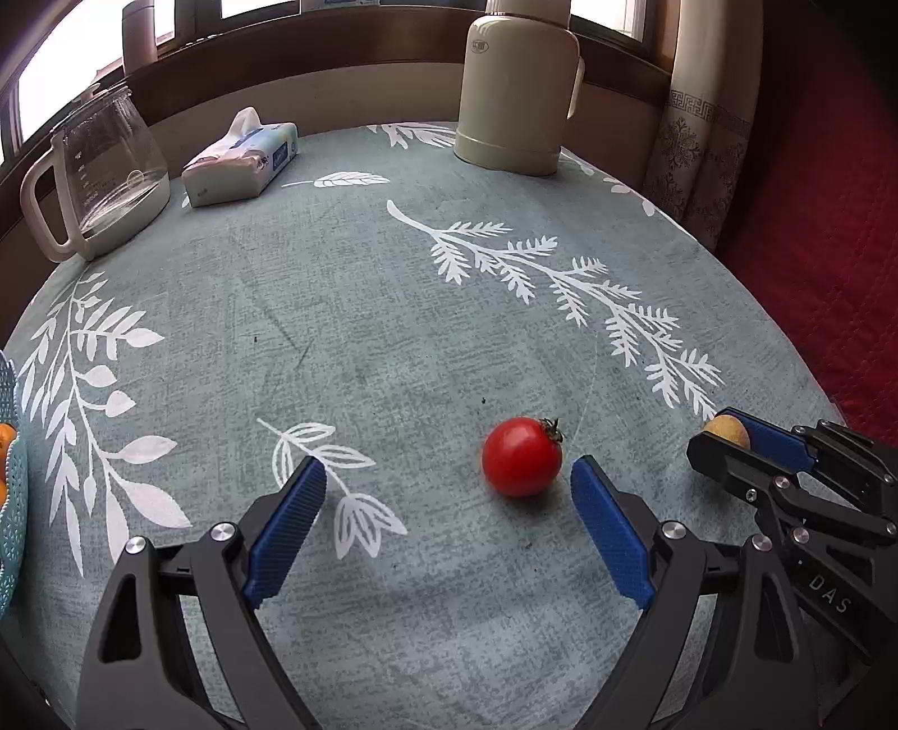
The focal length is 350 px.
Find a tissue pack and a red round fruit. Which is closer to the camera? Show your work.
Tissue pack: at (235, 168), depth ≈ 24.0 cm
Red round fruit: at (522, 452), depth ≈ 11.2 cm
Depths: 11.2 < 24.0
Closer to the camera: red round fruit
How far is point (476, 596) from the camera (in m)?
0.099
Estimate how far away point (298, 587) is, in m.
0.095
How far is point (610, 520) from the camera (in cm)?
8.0
